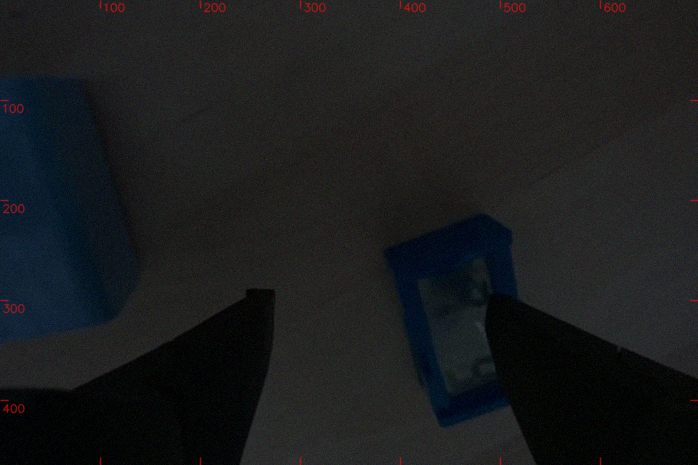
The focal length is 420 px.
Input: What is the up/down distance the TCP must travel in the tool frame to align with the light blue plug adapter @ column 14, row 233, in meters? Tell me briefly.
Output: A correction of 0.027 m up.
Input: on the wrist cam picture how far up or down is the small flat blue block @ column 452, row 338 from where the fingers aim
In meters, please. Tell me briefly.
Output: Just 0.023 m down.
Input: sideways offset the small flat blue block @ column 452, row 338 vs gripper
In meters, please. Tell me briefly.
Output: 0.027 m right or so.
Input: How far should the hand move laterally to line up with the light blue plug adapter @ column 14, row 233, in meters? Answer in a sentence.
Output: It comes to 0.076 m left.
